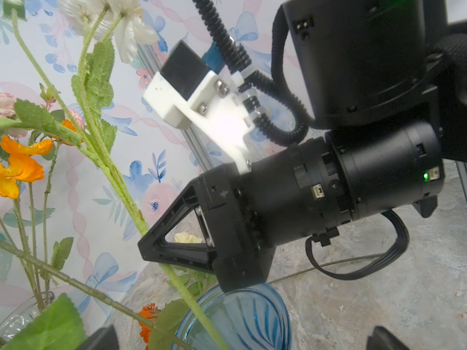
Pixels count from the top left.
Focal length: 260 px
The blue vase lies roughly 14.3 cm from the fingertips.
